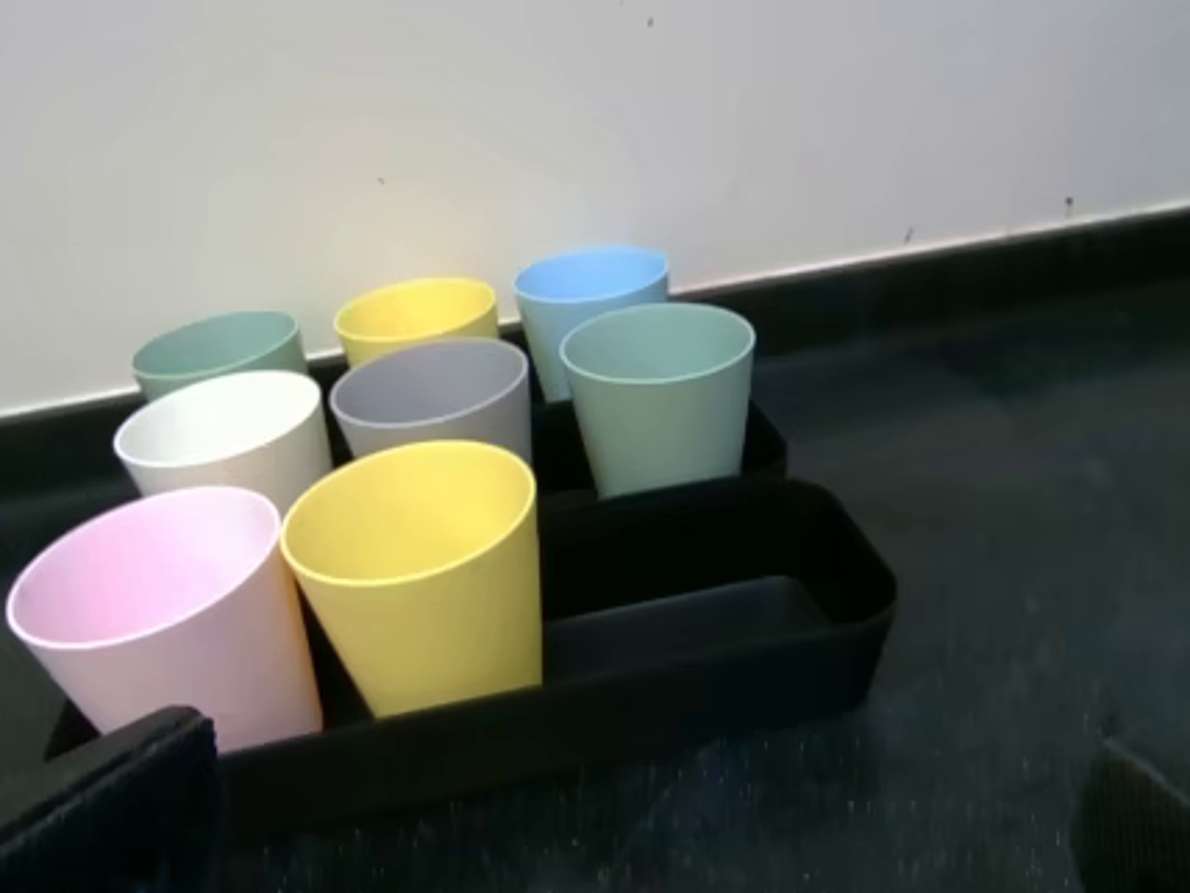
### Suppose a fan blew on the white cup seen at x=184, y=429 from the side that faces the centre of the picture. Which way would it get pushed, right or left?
Left

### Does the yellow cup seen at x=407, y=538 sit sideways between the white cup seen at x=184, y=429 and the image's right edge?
Yes

